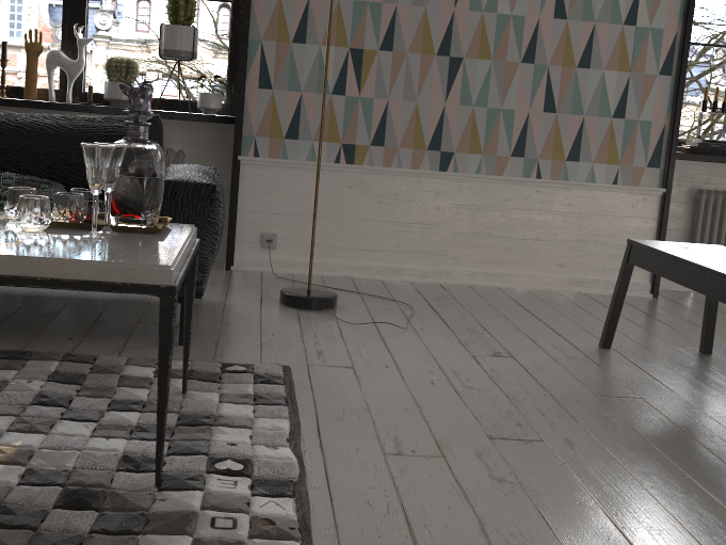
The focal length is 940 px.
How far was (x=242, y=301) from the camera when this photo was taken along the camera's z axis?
13.6 feet

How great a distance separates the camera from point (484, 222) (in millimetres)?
5049

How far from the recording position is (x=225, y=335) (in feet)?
11.6

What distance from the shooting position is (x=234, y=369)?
3.02m

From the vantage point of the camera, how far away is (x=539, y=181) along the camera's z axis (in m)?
5.02

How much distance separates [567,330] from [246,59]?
209cm

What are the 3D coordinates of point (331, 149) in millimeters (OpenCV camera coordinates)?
(-167, -640, 4901)

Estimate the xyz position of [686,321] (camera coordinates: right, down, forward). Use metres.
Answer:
(1.55, 0.23, 4.58)

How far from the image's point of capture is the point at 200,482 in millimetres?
2086

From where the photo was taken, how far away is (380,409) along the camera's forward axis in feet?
9.22

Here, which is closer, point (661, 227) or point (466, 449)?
point (466, 449)

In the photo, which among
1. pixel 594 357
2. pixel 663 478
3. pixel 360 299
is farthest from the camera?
pixel 360 299

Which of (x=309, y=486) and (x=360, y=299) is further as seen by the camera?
(x=360, y=299)

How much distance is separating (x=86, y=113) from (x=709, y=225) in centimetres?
351

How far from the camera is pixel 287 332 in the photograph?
3653mm

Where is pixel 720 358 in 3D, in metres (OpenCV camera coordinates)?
(1.44, 0.35, 3.85)

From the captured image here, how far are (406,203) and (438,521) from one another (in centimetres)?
306

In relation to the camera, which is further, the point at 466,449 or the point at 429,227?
the point at 429,227

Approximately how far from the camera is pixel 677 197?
544 cm

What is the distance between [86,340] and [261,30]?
2.13m

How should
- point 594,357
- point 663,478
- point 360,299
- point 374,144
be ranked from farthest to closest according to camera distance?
point 374,144
point 360,299
point 594,357
point 663,478

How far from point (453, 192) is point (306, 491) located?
308cm

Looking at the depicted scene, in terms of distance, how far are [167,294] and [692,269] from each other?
76.7 inches
